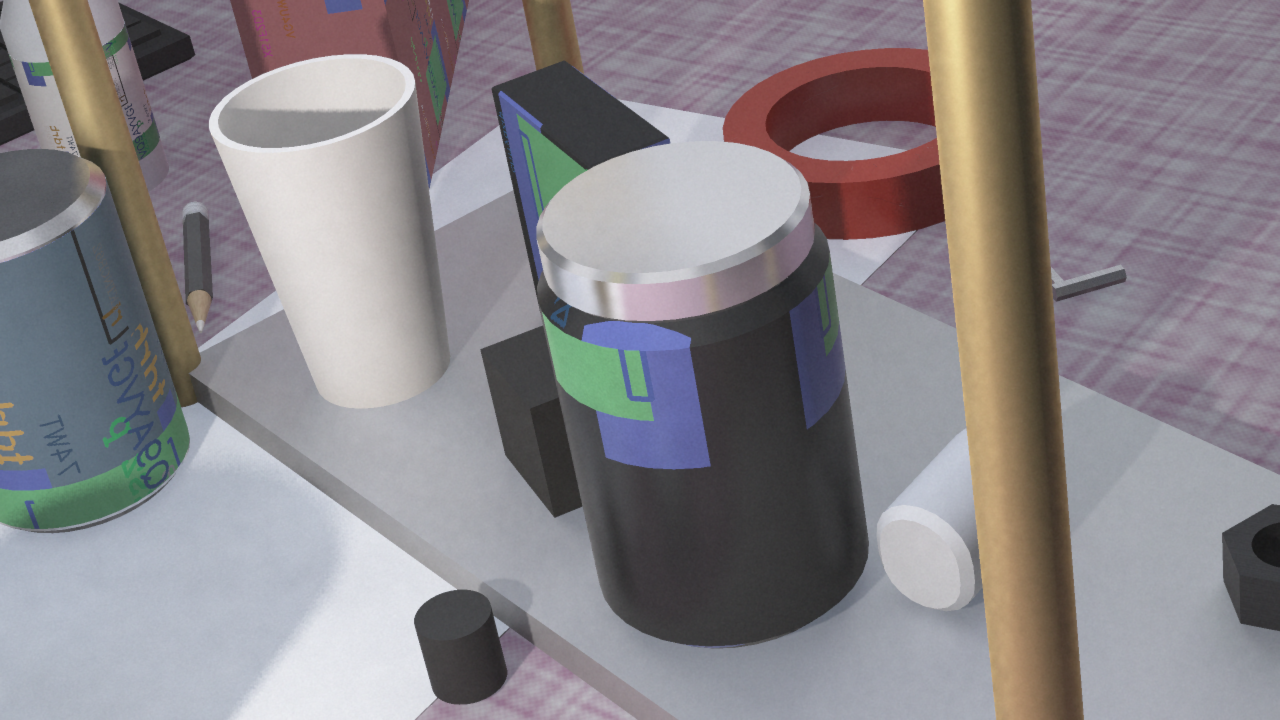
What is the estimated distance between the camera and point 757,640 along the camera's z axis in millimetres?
623

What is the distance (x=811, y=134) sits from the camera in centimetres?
90.5

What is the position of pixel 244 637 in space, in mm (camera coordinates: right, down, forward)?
(-121, 85, 692)

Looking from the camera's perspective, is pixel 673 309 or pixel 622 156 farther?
pixel 622 156

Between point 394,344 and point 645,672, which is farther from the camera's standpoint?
point 394,344

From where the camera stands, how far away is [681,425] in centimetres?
58.4

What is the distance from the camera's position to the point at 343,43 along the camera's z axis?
34.82 inches

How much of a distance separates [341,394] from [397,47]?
18.3 centimetres

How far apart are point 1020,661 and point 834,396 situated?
166 mm

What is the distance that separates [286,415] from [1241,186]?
1.156ft

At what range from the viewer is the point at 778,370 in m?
0.583

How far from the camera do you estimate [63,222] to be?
706 millimetres

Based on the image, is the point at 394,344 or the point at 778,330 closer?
the point at 778,330

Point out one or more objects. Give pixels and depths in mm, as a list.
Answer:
- jar (704, 391): 578 mm
- cap (460, 646): 637 mm

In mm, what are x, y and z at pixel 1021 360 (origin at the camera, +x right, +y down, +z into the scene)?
(69, 0, 410)

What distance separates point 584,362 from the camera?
586mm

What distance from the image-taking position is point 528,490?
2.332 ft

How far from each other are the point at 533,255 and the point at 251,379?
4.31 inches
